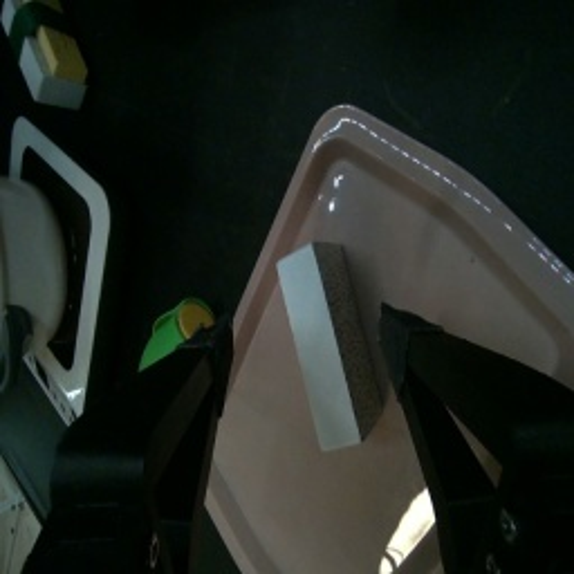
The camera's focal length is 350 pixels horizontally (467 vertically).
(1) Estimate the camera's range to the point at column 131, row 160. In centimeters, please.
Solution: 28.4 centimeters
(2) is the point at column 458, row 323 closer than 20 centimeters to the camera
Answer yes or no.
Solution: yes
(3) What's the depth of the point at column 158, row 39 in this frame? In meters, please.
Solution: 0.258 meters
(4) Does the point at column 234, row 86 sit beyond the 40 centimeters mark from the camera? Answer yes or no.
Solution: no
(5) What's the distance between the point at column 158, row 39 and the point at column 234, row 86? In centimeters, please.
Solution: 8.4 centimeters
